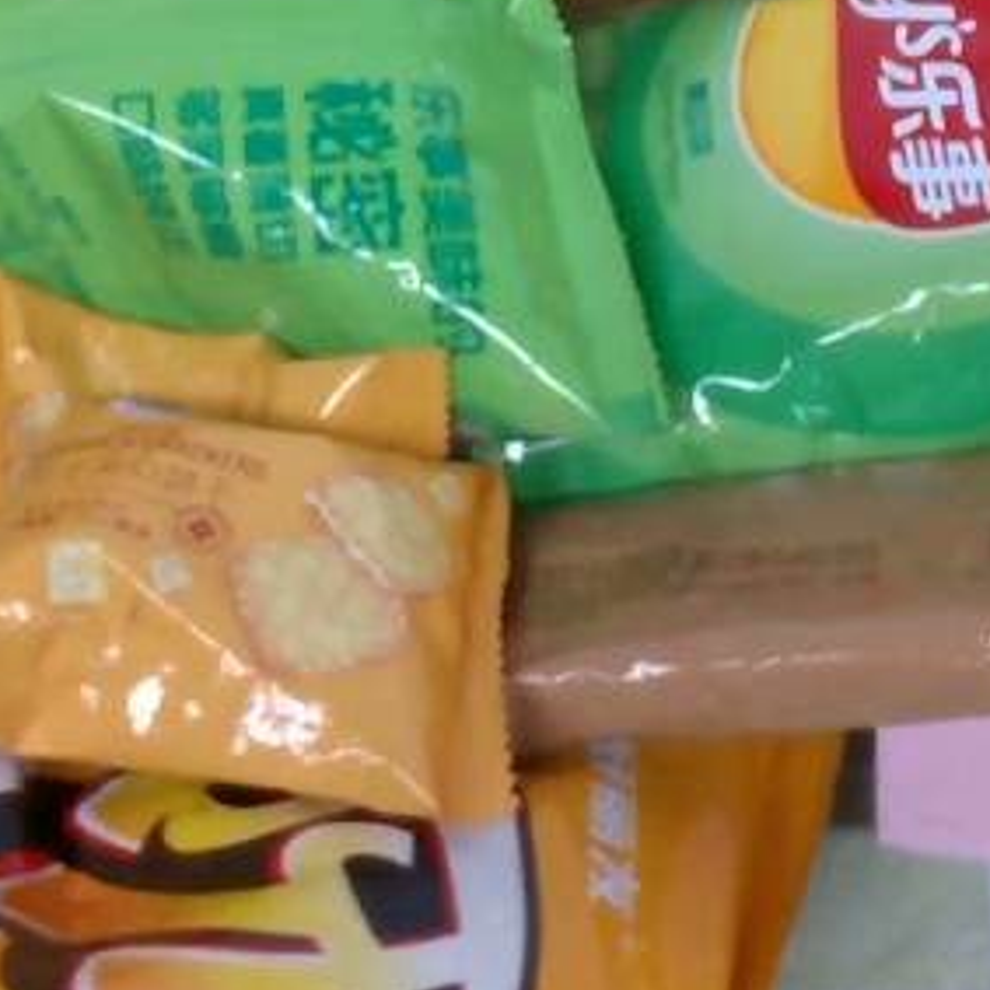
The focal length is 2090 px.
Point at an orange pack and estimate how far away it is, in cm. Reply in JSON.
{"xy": [190, 596], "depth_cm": 28.5}
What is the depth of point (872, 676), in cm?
28.8
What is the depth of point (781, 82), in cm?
35.2
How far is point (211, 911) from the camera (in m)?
0.26
